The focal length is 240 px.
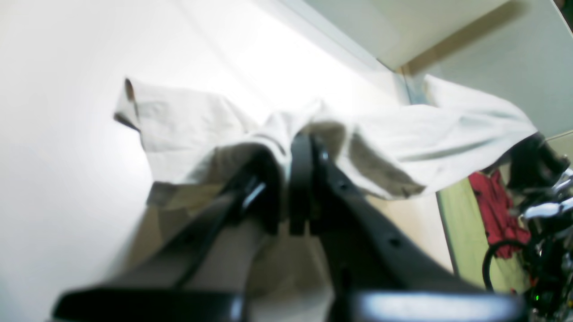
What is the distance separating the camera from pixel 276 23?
53.4 centimetres

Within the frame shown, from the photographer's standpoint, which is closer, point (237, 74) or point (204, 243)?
point (204, 243)

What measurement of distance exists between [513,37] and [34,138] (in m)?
1.116

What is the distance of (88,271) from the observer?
0.771 feet

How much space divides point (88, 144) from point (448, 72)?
1029mm

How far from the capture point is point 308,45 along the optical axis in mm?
583

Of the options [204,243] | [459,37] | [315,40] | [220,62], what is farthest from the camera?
[459,37]

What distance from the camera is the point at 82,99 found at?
0.911ft

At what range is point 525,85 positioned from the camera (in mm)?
689

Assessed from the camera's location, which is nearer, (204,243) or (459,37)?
(204,243)

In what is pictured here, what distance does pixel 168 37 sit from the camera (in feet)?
1.204

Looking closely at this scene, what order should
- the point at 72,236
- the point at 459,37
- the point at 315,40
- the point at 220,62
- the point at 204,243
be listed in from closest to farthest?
the point at 204,243
the point at 72,236
the point at 220,62
the point at 315,40
the point at 459,37

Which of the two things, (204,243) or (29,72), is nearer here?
(204,243)

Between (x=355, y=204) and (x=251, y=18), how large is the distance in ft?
1.730

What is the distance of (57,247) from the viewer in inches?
8.95

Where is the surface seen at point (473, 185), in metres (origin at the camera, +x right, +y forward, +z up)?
(0.798, 1.055, -0.095)

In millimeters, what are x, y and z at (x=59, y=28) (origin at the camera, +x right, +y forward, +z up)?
(-277, 285, 162)

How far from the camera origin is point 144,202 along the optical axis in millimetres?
282

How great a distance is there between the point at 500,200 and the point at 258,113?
1.382m

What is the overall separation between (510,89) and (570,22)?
8.20 inches

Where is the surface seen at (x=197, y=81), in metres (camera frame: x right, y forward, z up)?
(-0.144, 0.373, 0.126)

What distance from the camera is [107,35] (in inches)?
12.42

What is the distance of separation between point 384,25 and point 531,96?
0.460m
